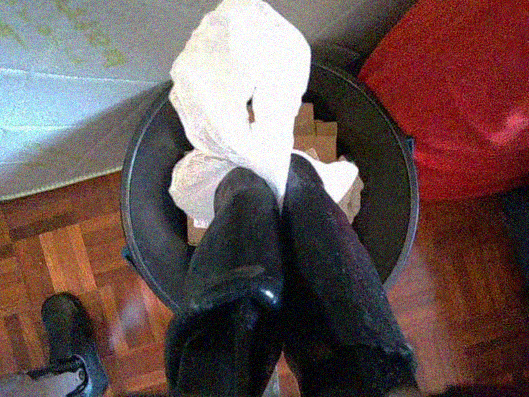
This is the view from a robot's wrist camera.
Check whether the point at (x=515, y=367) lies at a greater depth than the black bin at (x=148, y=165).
Yes.
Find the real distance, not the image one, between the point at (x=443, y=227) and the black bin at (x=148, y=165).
~22.4 inches.
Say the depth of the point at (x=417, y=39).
~10.2 inches.
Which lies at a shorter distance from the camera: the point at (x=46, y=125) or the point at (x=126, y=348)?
The point at (x=46, y=125).
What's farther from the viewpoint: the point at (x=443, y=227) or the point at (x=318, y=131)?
The point at (x=443, y=227).
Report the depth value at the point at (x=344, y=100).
~14.5 inches.
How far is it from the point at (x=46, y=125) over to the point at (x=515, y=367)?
~34.4 inches.
